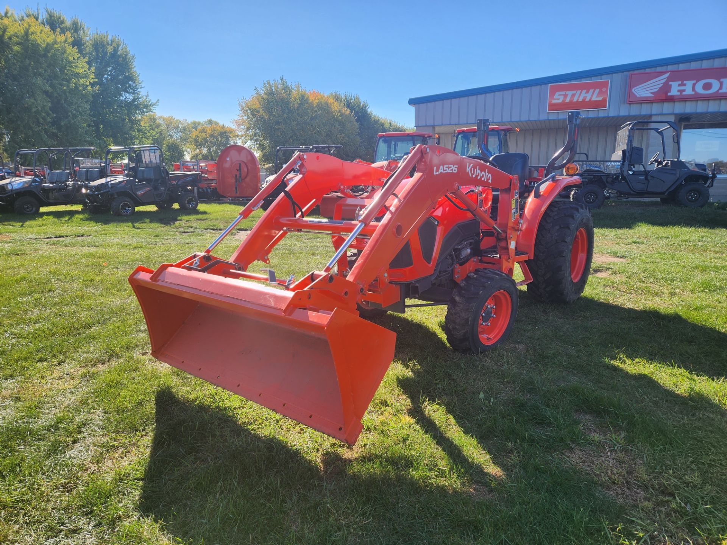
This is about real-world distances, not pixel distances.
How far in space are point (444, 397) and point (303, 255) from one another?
5.53 metres

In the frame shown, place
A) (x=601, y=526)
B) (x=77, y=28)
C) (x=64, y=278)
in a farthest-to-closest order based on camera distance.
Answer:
(x=77, y=28) > (x=64, y=278) > (x=601, y=526)

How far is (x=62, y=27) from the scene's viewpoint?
107ft

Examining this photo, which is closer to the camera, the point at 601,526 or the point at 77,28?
the point at 601,526

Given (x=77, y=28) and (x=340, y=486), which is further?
(x=77, y=28)

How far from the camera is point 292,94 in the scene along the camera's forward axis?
32.2 meters

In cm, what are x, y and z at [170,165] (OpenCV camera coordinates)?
(-2463, -1358, 5641)

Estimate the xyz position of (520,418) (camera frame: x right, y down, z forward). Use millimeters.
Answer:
(1046, 973, 2943)

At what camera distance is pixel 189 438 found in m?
2.78

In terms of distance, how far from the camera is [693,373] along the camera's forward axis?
3539 mm

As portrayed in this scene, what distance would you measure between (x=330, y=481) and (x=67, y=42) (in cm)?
3616

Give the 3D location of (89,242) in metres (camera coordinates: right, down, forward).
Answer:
(-5.87, -0.65, 9.49)

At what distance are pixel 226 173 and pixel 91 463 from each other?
1442cm

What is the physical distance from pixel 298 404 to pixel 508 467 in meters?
1.25

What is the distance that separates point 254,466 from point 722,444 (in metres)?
2.75

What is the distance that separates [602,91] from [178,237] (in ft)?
54.3

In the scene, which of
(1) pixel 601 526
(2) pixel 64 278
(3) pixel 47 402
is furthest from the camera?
(2) pixel 64 278

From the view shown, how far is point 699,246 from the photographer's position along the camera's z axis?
8453mm

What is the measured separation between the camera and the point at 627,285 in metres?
6.05

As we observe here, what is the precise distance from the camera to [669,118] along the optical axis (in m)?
17.6

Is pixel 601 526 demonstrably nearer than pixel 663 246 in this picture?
Yes

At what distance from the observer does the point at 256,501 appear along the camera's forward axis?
2279 mm

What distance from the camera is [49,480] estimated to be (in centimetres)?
241
